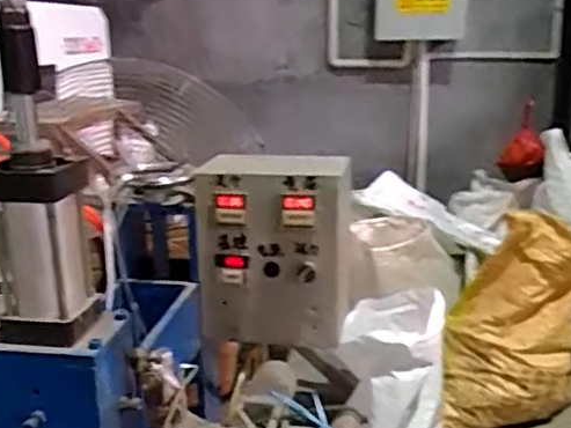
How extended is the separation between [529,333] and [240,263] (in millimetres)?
2034

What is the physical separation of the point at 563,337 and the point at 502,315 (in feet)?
0.791

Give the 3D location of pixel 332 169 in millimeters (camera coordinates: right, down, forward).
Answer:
(63, -58, 914)

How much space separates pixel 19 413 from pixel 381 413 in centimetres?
150.5

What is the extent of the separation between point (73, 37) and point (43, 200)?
2294 millimetres

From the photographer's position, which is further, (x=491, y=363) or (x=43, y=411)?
(x=491, y=363)

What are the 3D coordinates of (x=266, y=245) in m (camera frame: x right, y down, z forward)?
(-0.025, 0.043, 0.917)

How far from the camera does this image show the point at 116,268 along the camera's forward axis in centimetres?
95.2

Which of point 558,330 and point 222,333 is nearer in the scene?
point 222,333

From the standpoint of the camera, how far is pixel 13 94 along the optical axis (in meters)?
2.048

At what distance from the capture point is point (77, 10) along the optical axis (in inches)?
102.69

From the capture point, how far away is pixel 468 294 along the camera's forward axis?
273.0cm

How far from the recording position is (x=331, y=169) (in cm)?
91.4

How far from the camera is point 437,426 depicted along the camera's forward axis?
83.44 inches

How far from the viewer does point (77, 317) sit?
0.640 meters

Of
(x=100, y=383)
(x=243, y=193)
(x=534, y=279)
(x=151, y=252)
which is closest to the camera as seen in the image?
(x=100, y=383)

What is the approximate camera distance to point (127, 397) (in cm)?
68.2

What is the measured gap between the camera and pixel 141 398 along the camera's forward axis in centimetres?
69.2

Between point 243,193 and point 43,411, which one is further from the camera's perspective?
point 243,193

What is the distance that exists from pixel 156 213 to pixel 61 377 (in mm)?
385

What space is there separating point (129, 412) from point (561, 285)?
219.1 cm

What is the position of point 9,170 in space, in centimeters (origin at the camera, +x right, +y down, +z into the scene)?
(-23.7, -3.7, 58.9)

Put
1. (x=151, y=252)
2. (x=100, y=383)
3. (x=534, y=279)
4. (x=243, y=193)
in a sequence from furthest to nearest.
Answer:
(x=534, y=279), (x=151, y=252), (x=243, y=193), (x=100, y=383)
